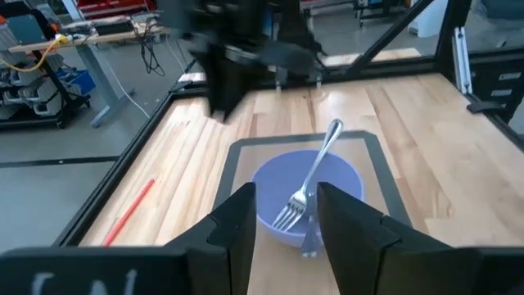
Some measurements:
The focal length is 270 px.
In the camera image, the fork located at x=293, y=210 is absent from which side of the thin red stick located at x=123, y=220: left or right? left
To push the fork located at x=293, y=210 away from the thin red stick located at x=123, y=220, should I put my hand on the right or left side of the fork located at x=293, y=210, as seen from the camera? left
